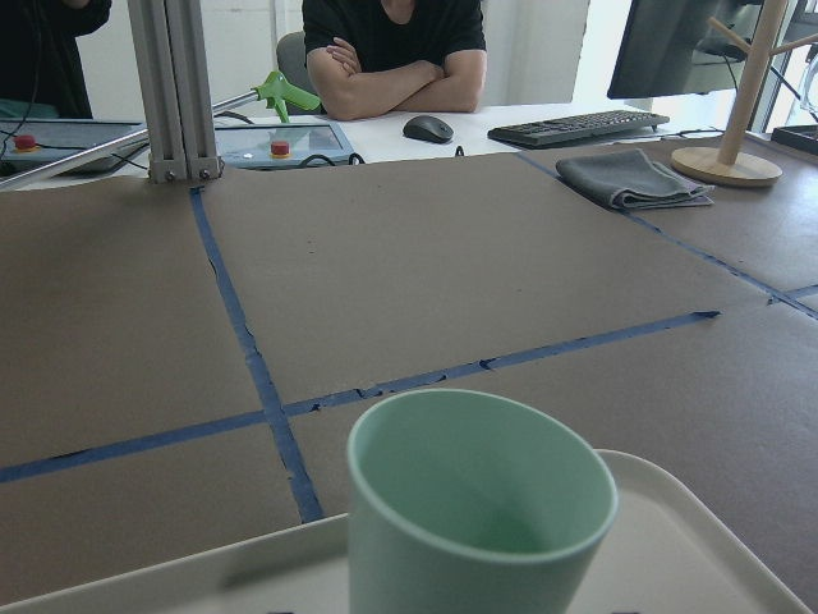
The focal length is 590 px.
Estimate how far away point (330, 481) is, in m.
0.276
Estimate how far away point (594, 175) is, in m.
0.650
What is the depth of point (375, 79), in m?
1.325
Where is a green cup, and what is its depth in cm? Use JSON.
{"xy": [483, 504], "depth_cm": 19.5}
